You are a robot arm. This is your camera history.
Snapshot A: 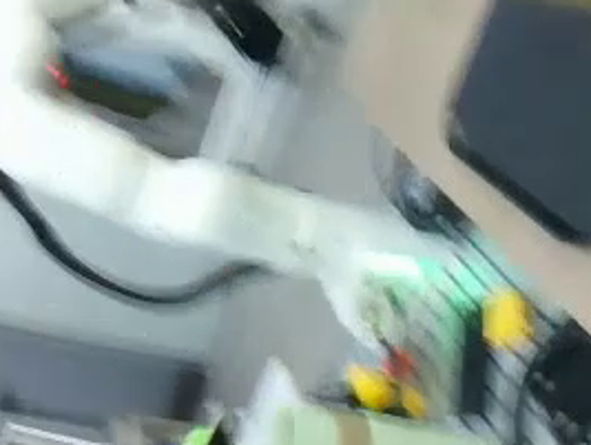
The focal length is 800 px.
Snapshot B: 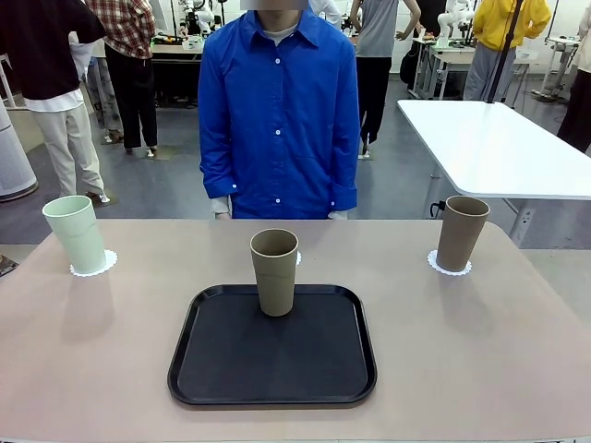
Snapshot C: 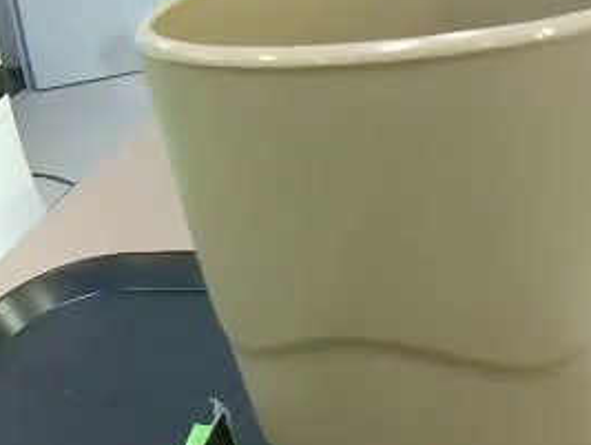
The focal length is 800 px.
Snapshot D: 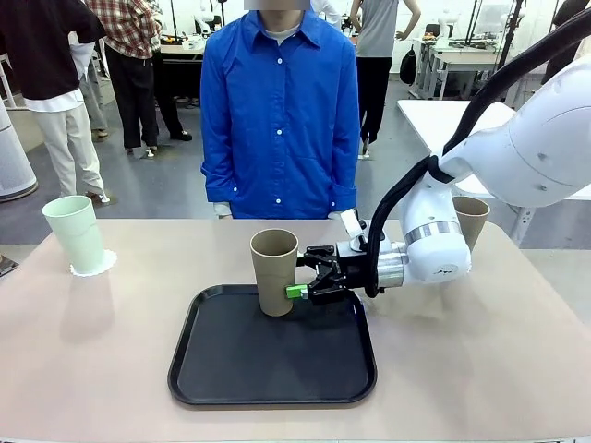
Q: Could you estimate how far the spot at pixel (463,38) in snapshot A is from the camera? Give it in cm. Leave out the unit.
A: 89.2
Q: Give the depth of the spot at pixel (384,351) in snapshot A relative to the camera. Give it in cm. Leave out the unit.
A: 108.8
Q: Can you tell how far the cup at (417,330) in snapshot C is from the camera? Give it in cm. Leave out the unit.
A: 10.8
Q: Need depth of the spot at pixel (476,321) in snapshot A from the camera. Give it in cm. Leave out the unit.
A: 95.7
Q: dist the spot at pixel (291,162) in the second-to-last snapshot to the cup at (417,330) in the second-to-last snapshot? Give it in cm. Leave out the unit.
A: 2.9
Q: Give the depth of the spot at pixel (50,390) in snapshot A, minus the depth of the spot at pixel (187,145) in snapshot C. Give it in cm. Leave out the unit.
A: 476.7
